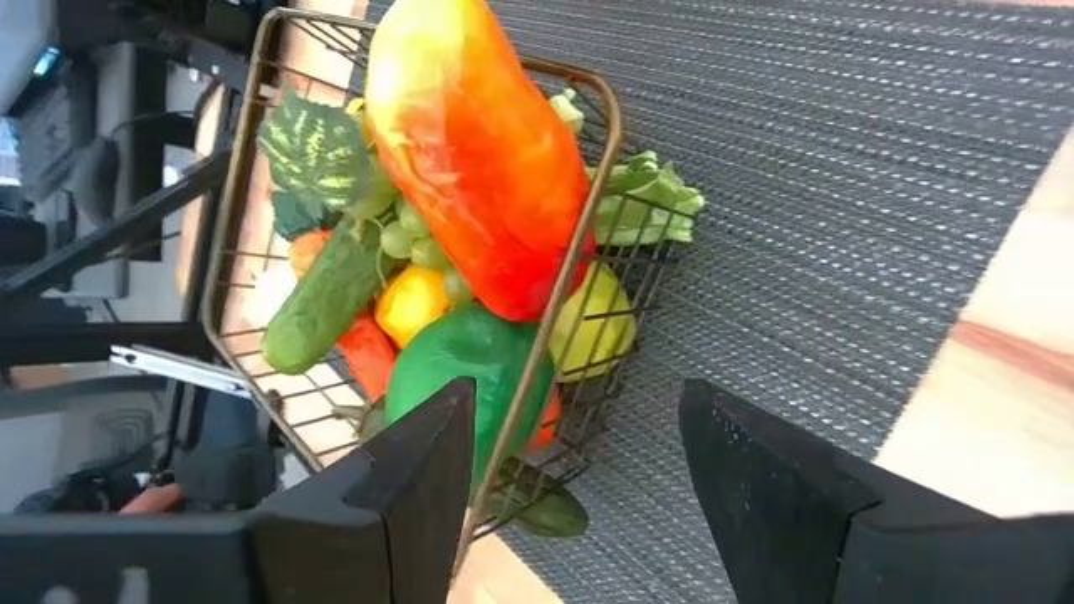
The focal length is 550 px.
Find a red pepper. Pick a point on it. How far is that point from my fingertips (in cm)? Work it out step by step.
Where the fingertips would meet: pixel (582, 398), depth ≈ 10.9 cm
Red pepper: pixel (475, 141), depth ≈ 16.5 cm
Ahead = object depth − fingertip depth = 16.5 − 10.9 = 5.6 cm
Right of the fingertips ≈ -2.7 cm
Down from the fingertips ≈ -6.8 cm
Distance = √(ahead² + right² + down²) = √(5.6² + (-2.7)² + (-6.8)²) = 9.2 cm
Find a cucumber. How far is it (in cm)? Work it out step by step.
Location: (338, 287)
Edges: (272, 367), (378, 232)
Size in pixels = √((378 − 272)² + (367 − 232)²) = 172 px
Physical size ≈ 8.3 cm
Depth = focal length × physical size ÷ size in pixels = 550 × 8.3 ÷ 172 = 26.5 cm
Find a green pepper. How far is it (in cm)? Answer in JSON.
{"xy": [475, 346], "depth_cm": 22.1}
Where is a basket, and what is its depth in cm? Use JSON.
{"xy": [314, 401], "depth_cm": 53.1}
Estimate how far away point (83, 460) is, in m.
1.47
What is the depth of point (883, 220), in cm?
23.1
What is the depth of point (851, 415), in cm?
23.7
